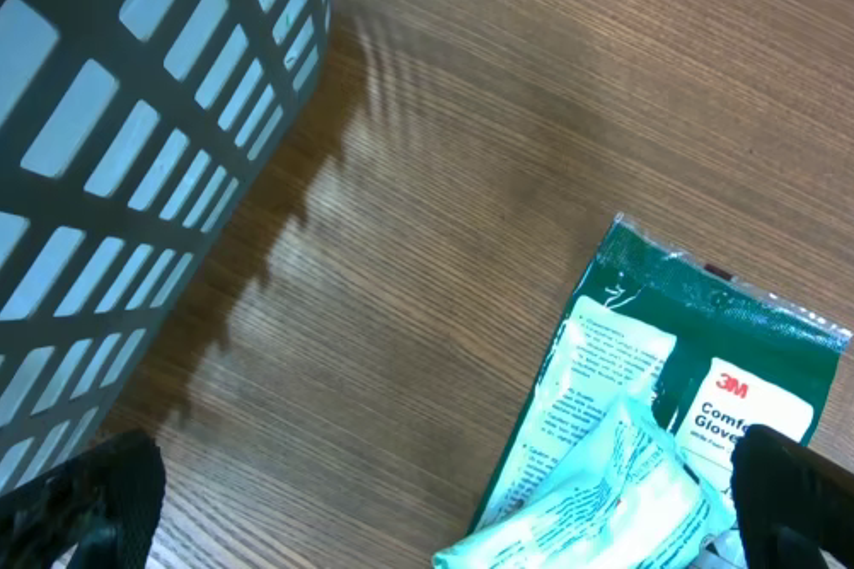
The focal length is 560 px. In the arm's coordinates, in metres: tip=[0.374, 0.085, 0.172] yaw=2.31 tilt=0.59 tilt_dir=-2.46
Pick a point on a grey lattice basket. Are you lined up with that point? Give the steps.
Grey lattice basket: at (111, 72)
Spot straight below the gripper: (436, 380)
Error right in the picture ~ -0.074 m
Error up in the picture ~ 0.079 m
Picture right, in the arm's axes = (cos(yaw), sin(yaw)) = (cos(2.31), sin(2.31)) = (-0.674, 0.739)
Picture up, in the arm's axes = (-sin(yaw), cos(yaw)) = (-0.739, -0.674)
Move = error right * picture right + error up * picture up = -0.074 * (-0.674, 0.739) + 0.079 * (-0.739, -0.674) = (-0.009, -0.108) m
Goal = tip + move = (0.374, 0.085) + (-0.009, -0.108) = (0.365, -0.023) m
Length of the move = sqrt((-0.009)**2 + (-0.108)**2) = 0.108 m
Lined up (within 0.02 m)? 0.108 >= 0.02, so no
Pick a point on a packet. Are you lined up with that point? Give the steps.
Packet: at (623, 510)
Spot straight below the gripper: (436, 380)
Error right in the picture ~ 0.076 m
Error up in the picture ~ -0.049 m
Picture right, in the arm's axes = (cos(yaw), sin(yaw)) = (cos(2.31), sin(2.31)) = (-0.674, 0.739)
Picture up, in the arm's axes = (-sin(yaw), cos(yaw)) = (-0.739, -0.674)
Move = error right * picture right + error up * picture up = 0.076 * (-0.674, 0.739) + (-0.049) * (-0.739, -0.674) = (-0.015, 0.089) m
Goal = tip + move = (0.374, 0.085) + (-0.015, 0.089) = (0.359, 0.174) m
Length of the move = sqrt((-0.015)**2 + 0.089**2) = 0.090 m
Lined up (within 0.02 m)? 0.090 >= 0.02, so no
